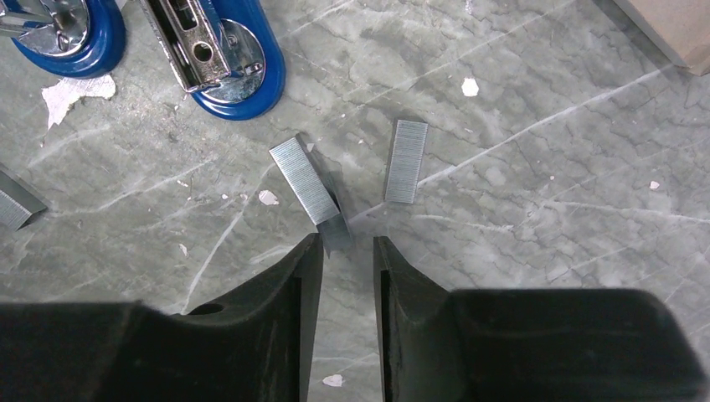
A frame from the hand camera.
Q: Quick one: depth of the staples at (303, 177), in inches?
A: Its depth is about 5.9 inches.
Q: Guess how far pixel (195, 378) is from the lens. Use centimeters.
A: About 4.8 centimeters.
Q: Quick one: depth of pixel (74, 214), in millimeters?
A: Roughly 155 millimeters.
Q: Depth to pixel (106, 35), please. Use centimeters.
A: About 12.6 centimeters.
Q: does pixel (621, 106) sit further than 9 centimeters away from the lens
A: yes
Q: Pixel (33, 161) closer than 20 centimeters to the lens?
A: yes
